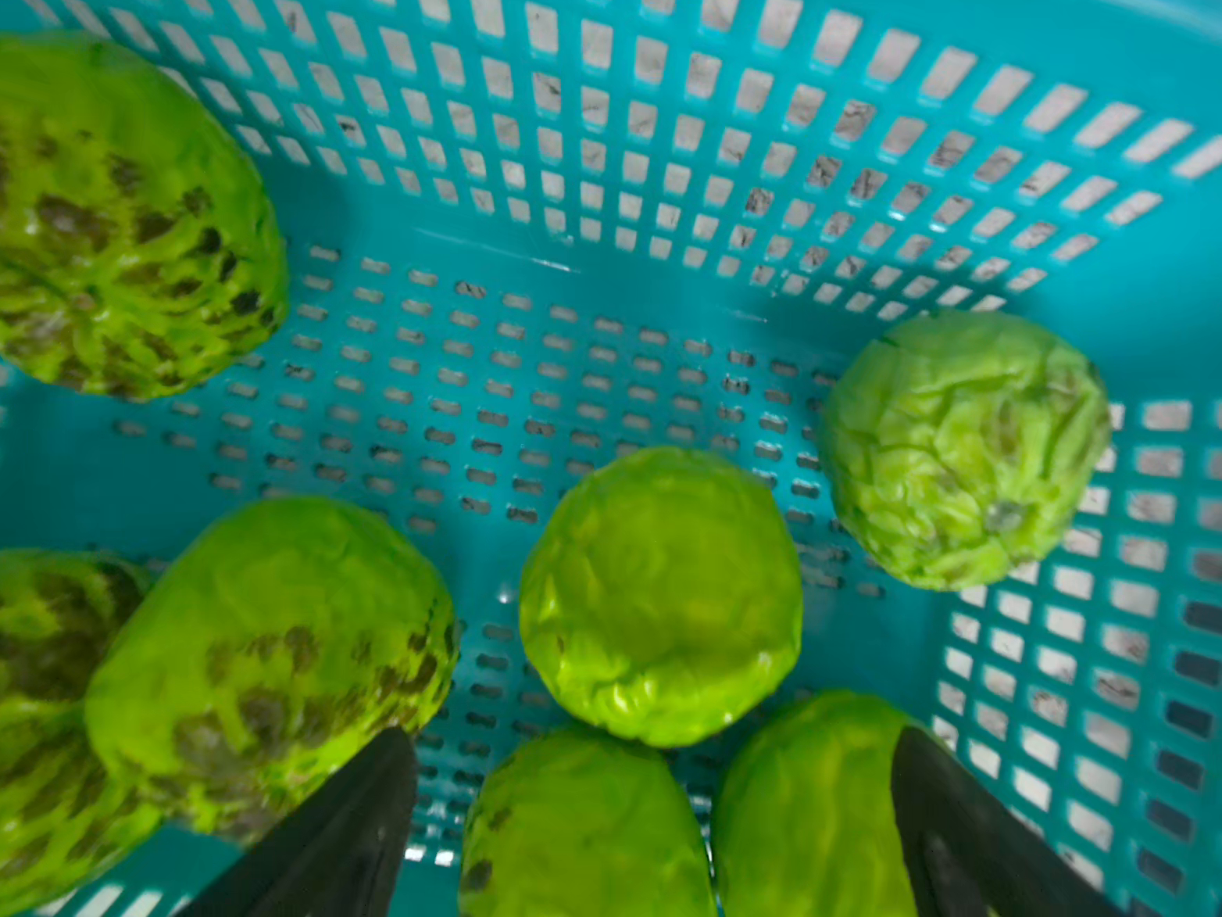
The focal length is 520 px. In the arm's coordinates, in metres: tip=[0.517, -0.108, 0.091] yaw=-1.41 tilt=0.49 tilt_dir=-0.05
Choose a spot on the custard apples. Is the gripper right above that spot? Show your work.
Custard apples: at (660, 596)
Where the gripper would land: (632, 705)
Error right in the image ≈ 0.006 m
Error up in the image ≈ 0.021 m
Image right, in the arm's axes = (cos(yaw), sin(yaw)) = (cos(-1.41), sin(-1.41)) = (0.160, -0.987)
Image up, in the arm's axes = (-sin(yaw), cos(yaw)) = (0.987, 0.160)
Move = error right · image right + error up · image up = 0.006 · (0.160, -0.987) + 0.021 · (0.987, 0.160) = (0.022, -0.003) m
New position = tip + move = (0.517, -0.108) + (0.022, -0.003) = (0.539, -0.111) m
Distance to move = √(0.022² + (-0.003)²) = 0.022 m
Lined up (within 0.02 m)? 0.022 ≥ 0.02, so no
